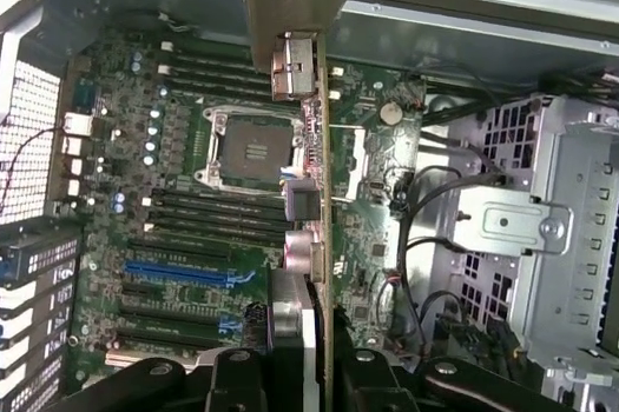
A grasp on the silver bracket located at column 501, row 223 requires a jaw opening of about 4.9 cm.
In this photo, of the silver bracket located at column 501, row 223 and the CPU socket, the more distant one is the CPU socket.
Measured from the camera, the motherboard is 41.1 cm away.
At its longest, the silver bracket located at column 501, row 223 measures roughly 8.4 cm.
Measured in 3D, the distance from the CPU socket located at column 255, row 141 to the silver bracket located at column 501, row 223 is 20.8 cm.
